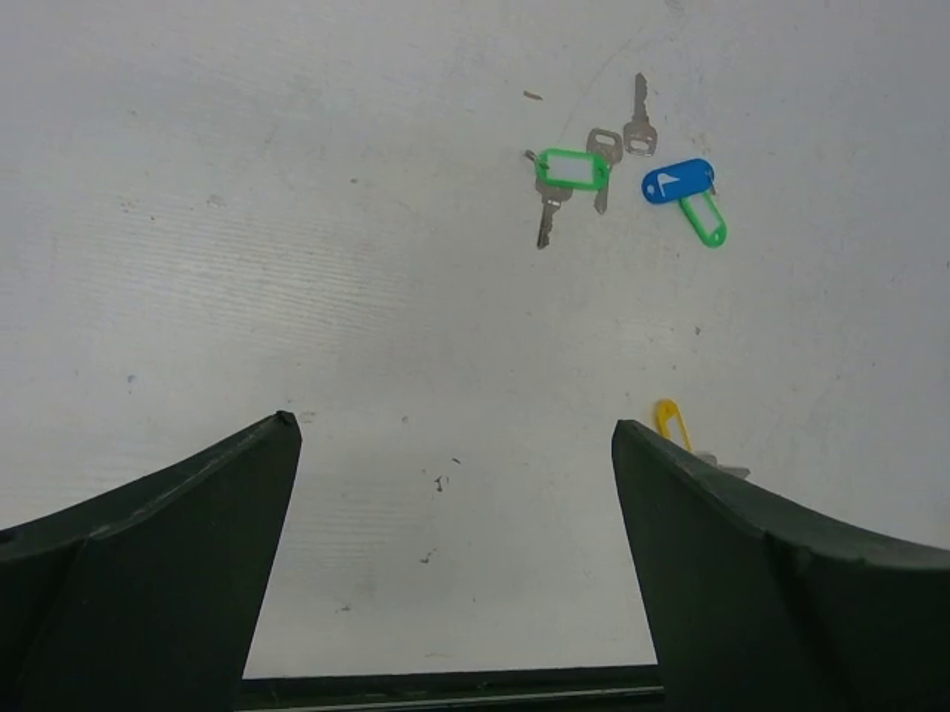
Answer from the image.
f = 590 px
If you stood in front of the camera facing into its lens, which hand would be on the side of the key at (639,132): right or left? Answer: Left.
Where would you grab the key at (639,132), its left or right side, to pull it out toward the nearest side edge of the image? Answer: Right.
